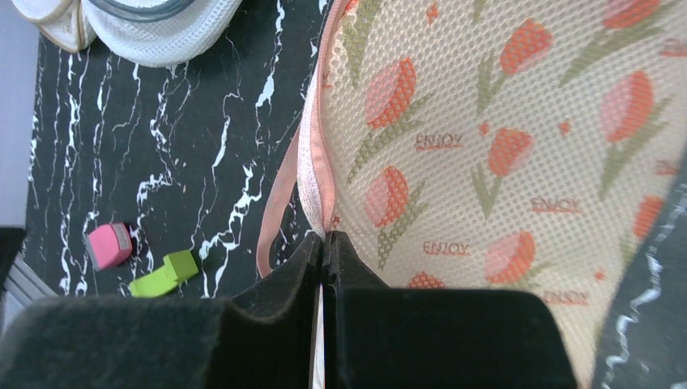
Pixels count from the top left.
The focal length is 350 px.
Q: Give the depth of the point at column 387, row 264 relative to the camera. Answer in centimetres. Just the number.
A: 17.0
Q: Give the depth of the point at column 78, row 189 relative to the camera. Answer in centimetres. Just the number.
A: 43.4
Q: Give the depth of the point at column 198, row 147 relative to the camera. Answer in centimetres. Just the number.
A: 33.1
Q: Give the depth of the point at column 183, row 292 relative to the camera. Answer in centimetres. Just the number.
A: 35.8
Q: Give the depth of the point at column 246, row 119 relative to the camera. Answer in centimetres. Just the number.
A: 30.1
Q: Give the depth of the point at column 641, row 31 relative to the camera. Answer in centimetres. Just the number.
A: 14.9
